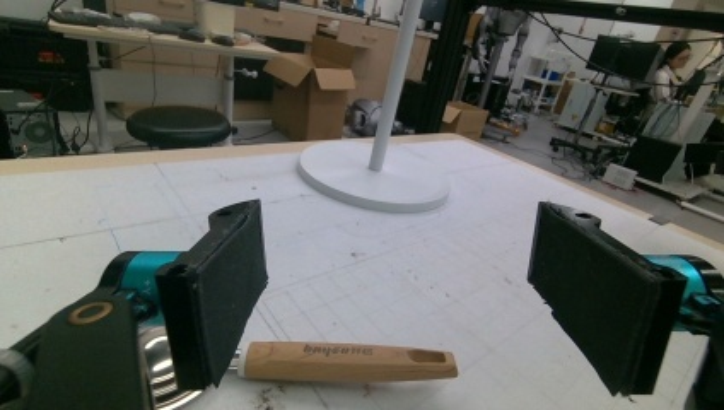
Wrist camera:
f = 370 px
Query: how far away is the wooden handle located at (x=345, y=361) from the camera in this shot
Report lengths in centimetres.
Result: 20.7 cm.
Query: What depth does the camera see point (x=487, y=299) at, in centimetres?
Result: 31.5 cm.
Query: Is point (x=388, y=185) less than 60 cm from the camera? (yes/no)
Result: Yes.
